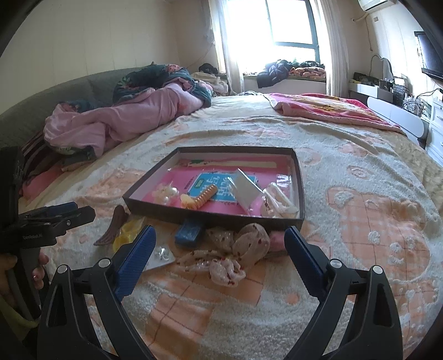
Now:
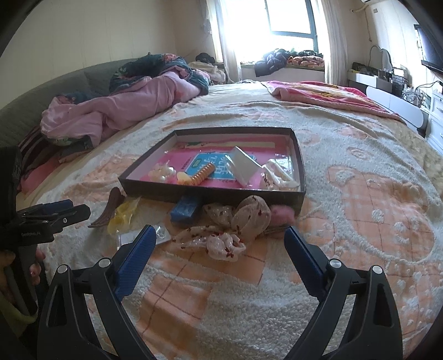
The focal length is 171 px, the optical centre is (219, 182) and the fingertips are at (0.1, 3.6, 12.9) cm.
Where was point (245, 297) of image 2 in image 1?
[244, 316]
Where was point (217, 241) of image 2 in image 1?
[219, 268]
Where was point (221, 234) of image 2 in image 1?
[223, 259]
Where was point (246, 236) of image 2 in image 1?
[246, 262]
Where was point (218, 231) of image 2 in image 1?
[220, 256]
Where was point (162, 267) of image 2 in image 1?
[167, 287]
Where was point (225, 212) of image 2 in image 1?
[227, 238]
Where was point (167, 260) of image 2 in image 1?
[171, 281]
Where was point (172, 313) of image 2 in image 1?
[176, 329]
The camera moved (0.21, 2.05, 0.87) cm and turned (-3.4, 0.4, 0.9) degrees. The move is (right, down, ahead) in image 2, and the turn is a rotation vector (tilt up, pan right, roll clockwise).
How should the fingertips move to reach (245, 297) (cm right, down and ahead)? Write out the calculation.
Match in image 1: (244, 316)
Lens distortion: too large to triangulate
Depth ≈ 12.4 cm
Right of the camera ≈ 2.3 cm
Down from the camera ≈ 10.2 cm
From the fingertips = (right, down, depth) − fingertips = (2.3, 10.2, 12.4) − (0.1, 3.6, 12.9) = (2.2, 6.6, -0.5) cm
Between the fingers? no
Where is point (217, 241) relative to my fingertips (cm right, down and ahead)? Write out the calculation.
Match in image 1: (219, 268)
Lens distortion: too large to triangulate
Depth ≈ 14.1 cm
Right of the camera ≈ -0.2 cm
Down from the camera ≈ 5.1 cm
From the fingertips = (right, down, depth) − fingertips = (-0.2, 5.1, 14.1) − (0.1, 3.6, 12.9) = (-0.3, 1.5, 1.2) cm
Between the fingers? maybe
